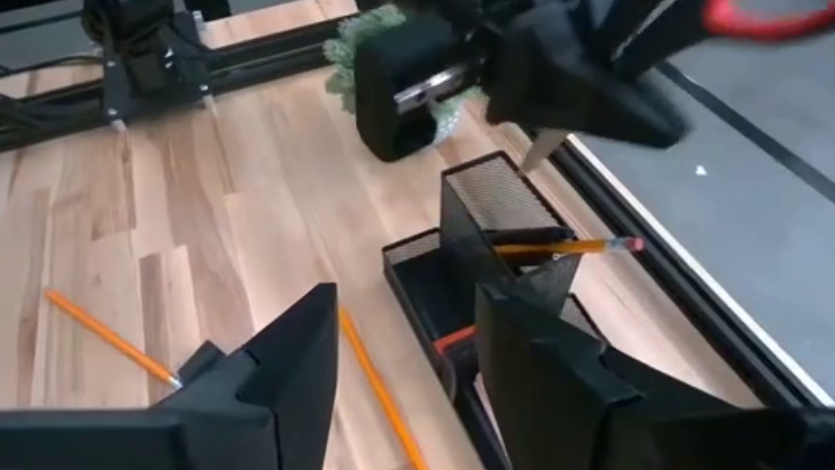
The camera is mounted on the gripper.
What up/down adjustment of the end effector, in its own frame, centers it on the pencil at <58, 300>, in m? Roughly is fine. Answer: down: 0.16 meters
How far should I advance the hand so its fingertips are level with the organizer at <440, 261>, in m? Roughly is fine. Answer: 0.28 meters
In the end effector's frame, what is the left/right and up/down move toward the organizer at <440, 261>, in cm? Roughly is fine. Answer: right: 5 centimeters / down: 13 centimeters
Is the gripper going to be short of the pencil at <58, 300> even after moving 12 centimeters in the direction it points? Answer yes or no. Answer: yes
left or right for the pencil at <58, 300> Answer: left
